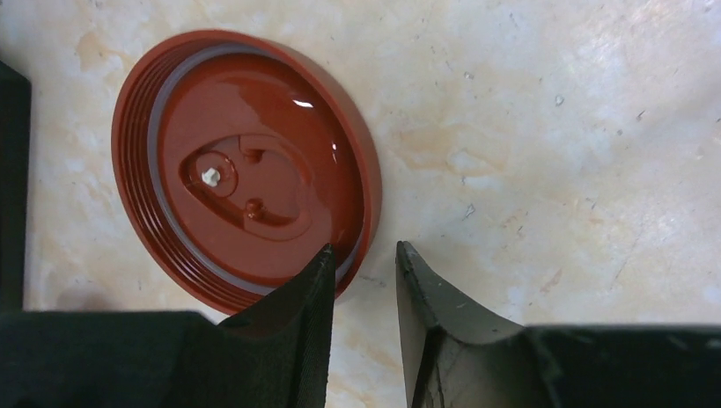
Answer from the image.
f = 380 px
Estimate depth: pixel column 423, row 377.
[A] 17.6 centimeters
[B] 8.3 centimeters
[B]

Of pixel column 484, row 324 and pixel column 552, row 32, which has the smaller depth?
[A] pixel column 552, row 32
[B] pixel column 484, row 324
[B]

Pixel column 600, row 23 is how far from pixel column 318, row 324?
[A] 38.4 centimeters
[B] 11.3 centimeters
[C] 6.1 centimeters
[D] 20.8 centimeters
[B]

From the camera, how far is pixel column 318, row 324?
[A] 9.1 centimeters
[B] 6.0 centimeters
[A]

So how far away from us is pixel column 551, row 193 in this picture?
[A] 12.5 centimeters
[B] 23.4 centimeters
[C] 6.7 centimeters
[A]

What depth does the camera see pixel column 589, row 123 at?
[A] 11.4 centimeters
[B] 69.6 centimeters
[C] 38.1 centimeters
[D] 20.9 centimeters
[A]

